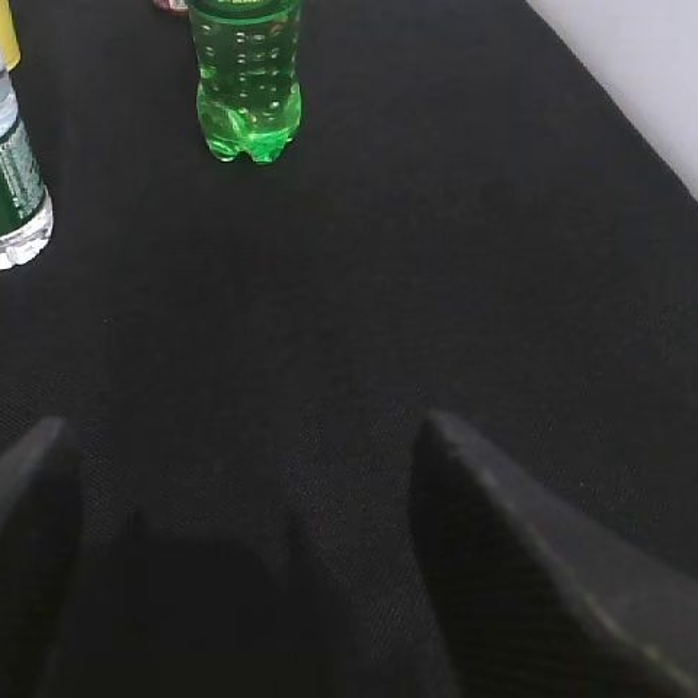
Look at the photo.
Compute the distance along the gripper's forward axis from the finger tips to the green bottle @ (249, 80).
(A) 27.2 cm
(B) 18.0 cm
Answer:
A
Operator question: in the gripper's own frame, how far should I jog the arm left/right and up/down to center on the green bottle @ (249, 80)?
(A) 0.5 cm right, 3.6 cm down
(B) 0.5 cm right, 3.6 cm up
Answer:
B
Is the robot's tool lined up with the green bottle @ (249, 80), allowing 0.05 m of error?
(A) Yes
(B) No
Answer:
A
